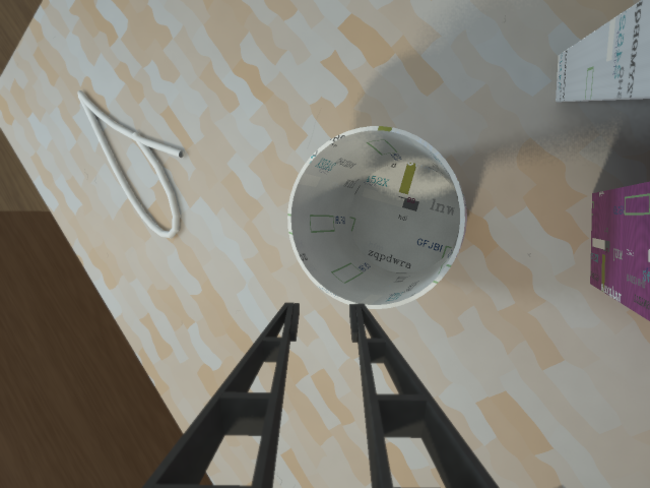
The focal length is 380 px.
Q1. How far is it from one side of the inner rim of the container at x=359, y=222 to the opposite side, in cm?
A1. 8

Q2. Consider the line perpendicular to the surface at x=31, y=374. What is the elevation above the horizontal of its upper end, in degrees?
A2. 0

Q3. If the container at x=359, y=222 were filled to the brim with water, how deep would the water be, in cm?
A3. 8

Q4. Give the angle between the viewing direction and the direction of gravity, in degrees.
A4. 23

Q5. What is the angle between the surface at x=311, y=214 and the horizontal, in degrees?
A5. 89

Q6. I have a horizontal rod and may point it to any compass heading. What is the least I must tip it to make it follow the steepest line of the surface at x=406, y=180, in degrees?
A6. 0

